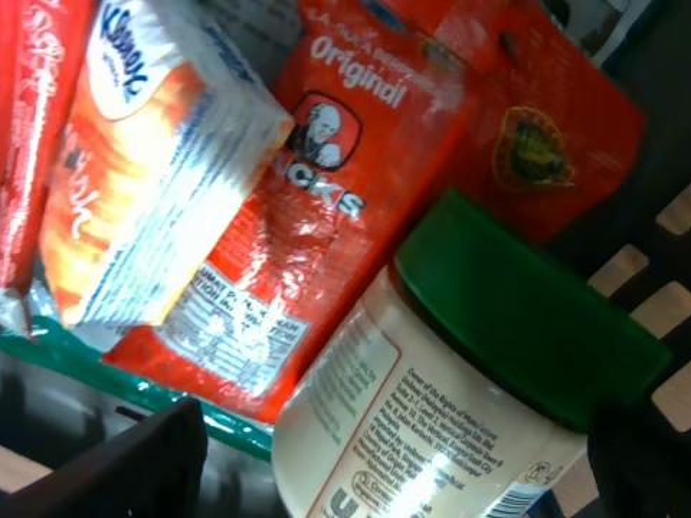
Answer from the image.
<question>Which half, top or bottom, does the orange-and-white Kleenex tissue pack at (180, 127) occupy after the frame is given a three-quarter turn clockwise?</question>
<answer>bottom</answer>
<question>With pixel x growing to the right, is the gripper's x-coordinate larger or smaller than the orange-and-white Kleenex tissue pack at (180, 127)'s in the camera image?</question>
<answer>larger</answer>
